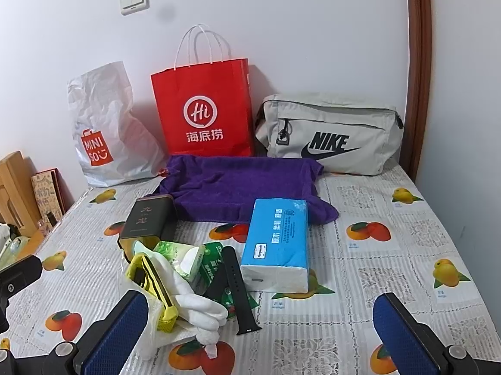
1. Please compare the blue tissue pack and the purple towel and say which is nearer to the camera. Return JSON.
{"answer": "blue tissue pack"}
2. What is the Euclidean distance between the blue tissue pack at [275, 253] and the purple towel at [211, 189]? In centimeters, please. Round it. Return JSON.
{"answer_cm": 30}
3. I'm curious how wide the blue tissue pack is. In centimeters, please. Round it. Return JSON.
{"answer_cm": 8}
